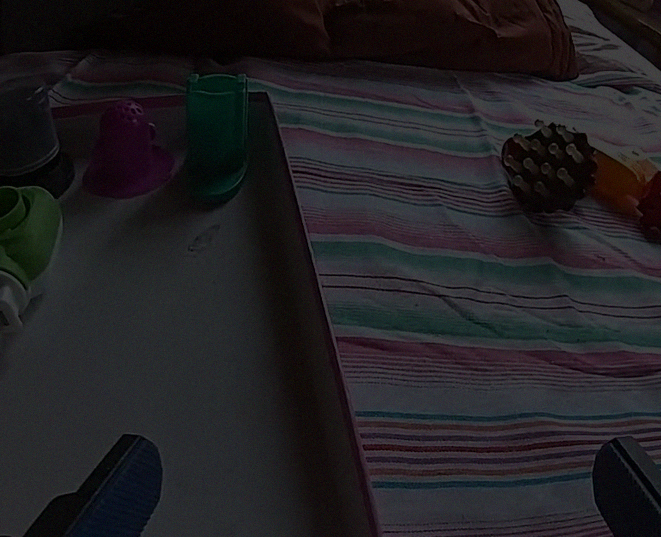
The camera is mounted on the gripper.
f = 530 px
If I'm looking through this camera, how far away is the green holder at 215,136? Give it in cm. approximately 28.4 centimetres
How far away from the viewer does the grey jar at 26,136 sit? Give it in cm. approximately 25.2 centimetres
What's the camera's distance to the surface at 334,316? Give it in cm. approximately 24.0 centimetres
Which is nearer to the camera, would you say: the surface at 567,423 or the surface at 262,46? the surface at 567,423
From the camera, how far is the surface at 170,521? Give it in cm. approximately 16.1 centimetres
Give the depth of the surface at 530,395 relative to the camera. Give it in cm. approximately 21.9 centimetres
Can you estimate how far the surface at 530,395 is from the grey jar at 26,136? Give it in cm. approximately 29.3 centimetres
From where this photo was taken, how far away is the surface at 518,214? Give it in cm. approximately 32.3 centimetres
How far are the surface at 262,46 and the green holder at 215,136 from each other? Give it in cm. approximately 19.8 centimetres
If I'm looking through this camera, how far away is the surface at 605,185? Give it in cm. approximately 37.1 centimetres
